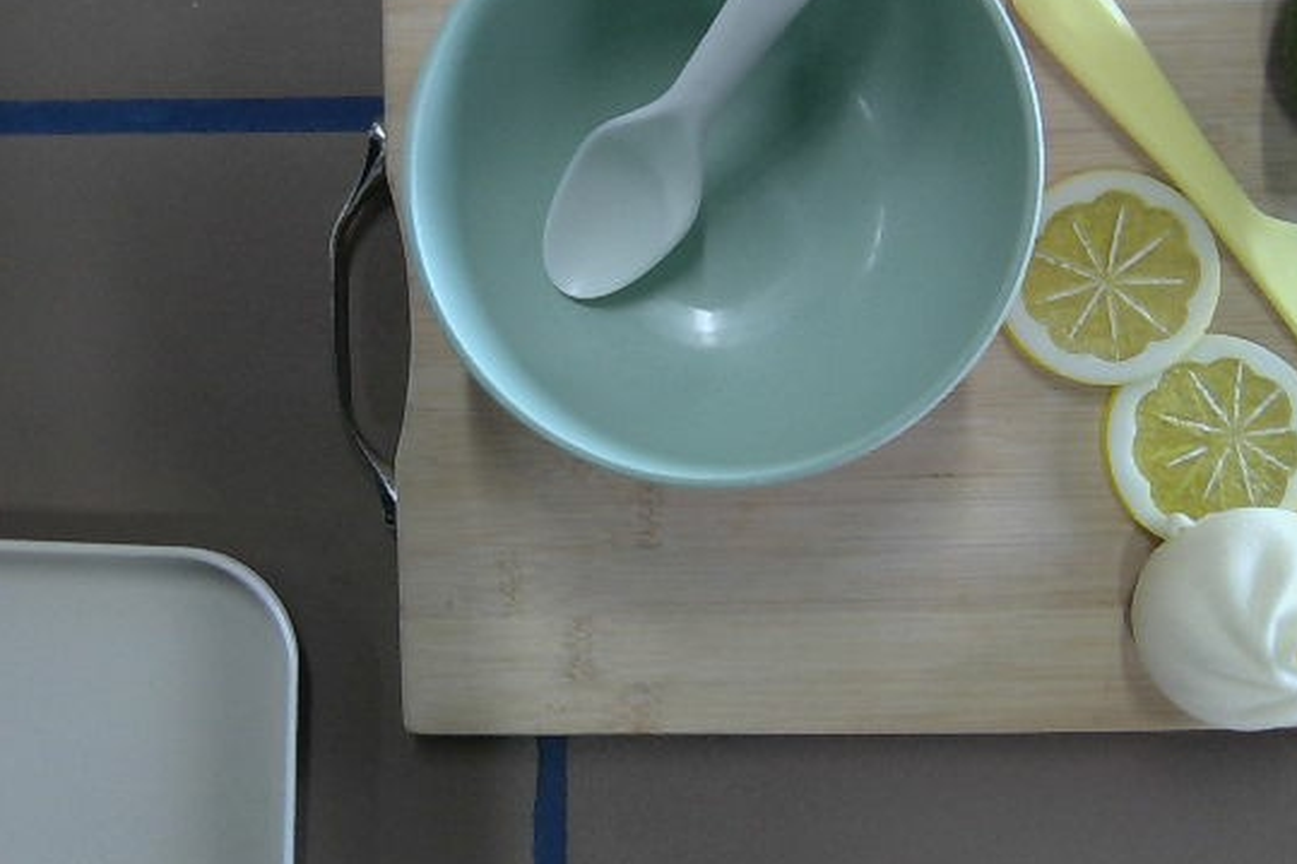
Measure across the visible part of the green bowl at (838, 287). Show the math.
Physical span: about 13.5 cm
Edge pixels: (434, 50), (1012, 296)
Apparent span = sqrt((1012 - 434)^2 + (296 - 50)^2) = 628 px
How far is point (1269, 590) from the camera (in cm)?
27.7
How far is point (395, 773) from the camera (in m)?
0.335
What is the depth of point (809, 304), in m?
0.282
